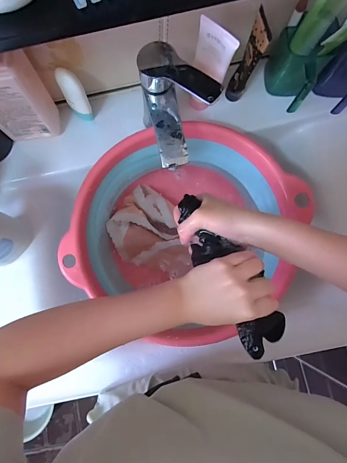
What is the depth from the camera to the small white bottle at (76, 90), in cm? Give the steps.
Opposite edges: (61, 67), (88, 120)
True size parallel to the image plane ≈ 9.7 cm
Size in pixels = √((88 − 61)² + (120 − 67)²) = 59 px
Focal length ≈ 290 px
Depth = focal length × true size / size in pixels = 290 × 9.7 / 59 = 47.7 cm
